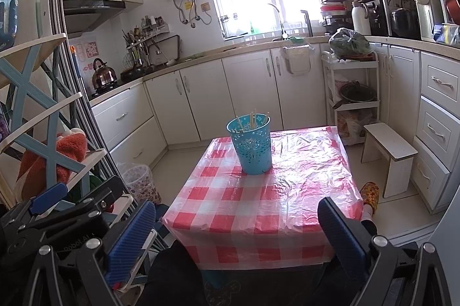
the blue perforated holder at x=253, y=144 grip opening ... 12 centimetres.
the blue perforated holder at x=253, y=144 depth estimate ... 56 centimetres.
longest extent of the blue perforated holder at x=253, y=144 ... 20 centimetres.
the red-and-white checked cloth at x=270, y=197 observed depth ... 52 centimetres.
